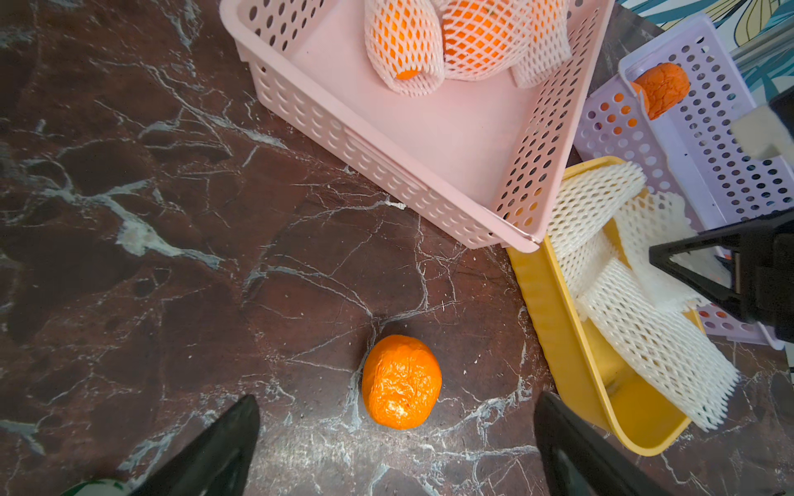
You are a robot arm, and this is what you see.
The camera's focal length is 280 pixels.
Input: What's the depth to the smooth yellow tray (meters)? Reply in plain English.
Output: Looks like 0.279 metres.
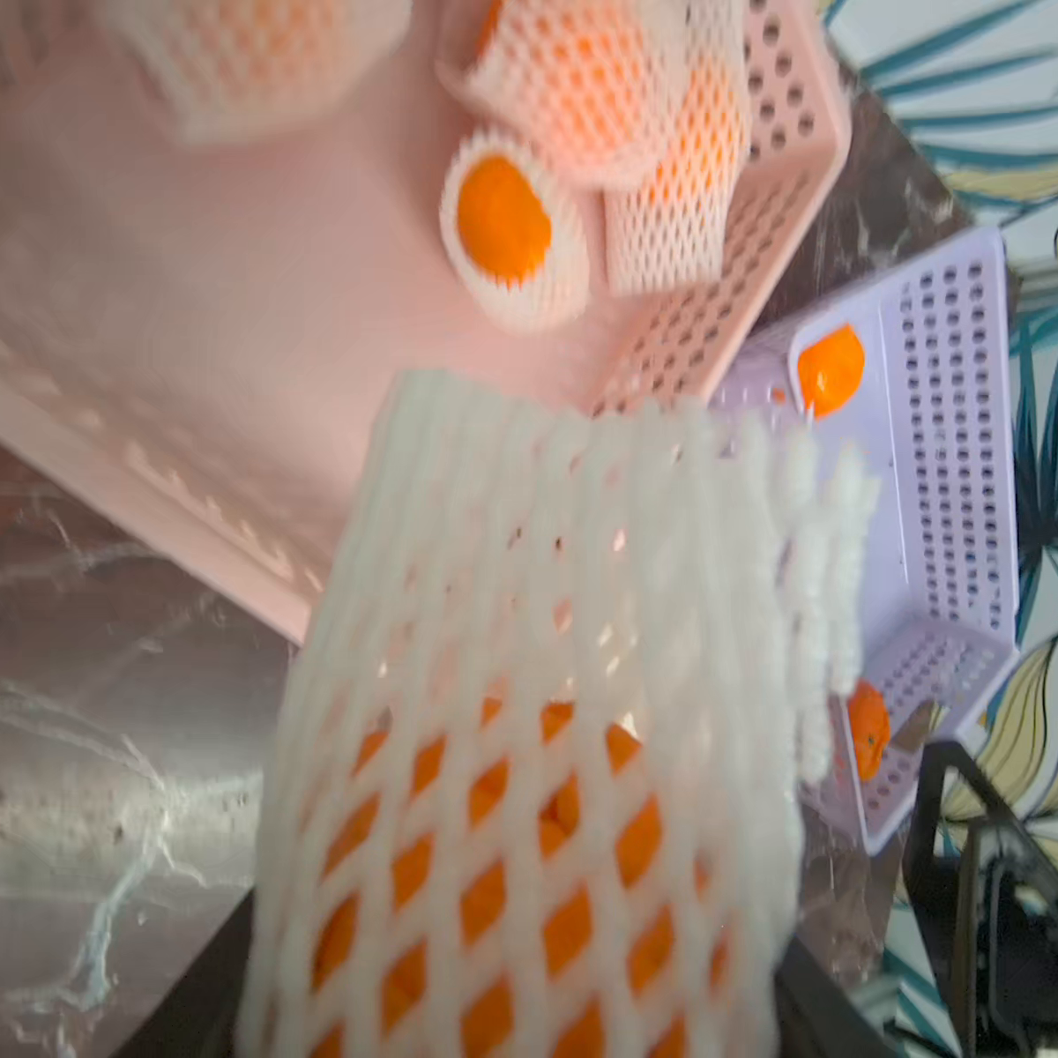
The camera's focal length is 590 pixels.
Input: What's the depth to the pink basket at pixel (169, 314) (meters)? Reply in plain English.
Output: Looks like 0.224 metres.
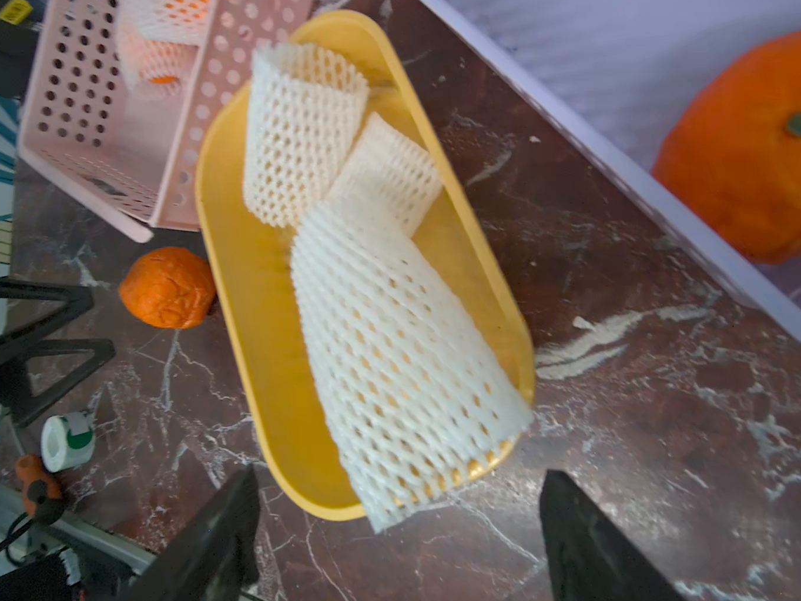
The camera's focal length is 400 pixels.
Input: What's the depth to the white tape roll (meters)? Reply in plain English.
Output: Looks like 0.418 metres.
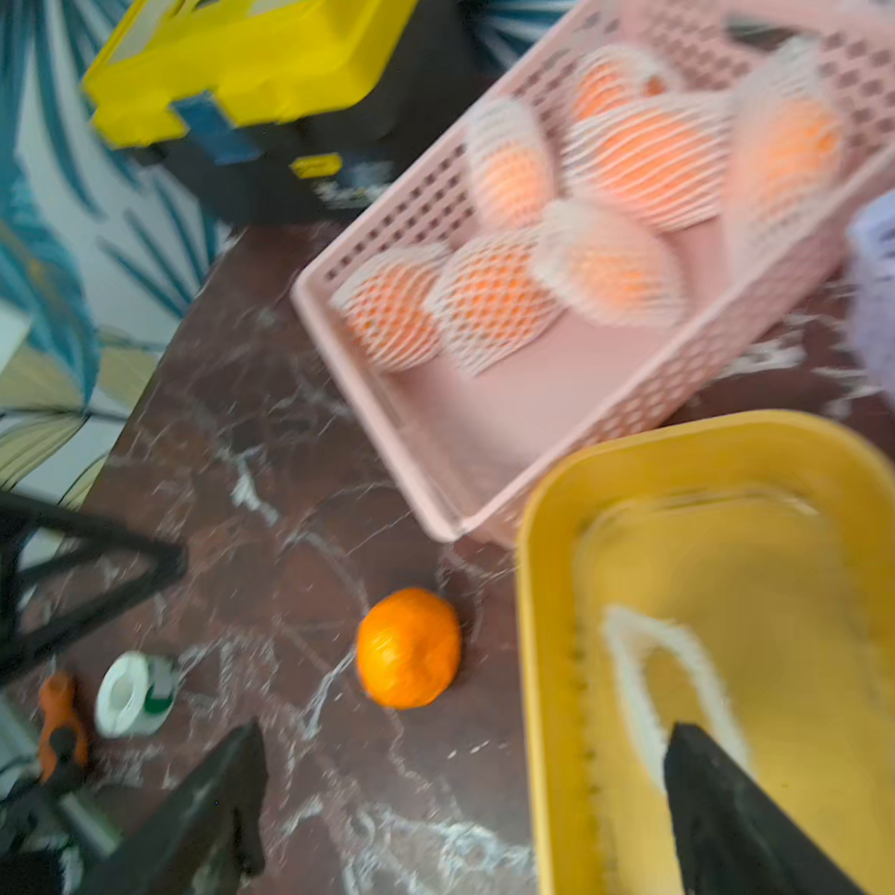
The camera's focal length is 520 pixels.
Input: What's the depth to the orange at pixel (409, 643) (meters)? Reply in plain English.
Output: Looks like 0.292 metres.
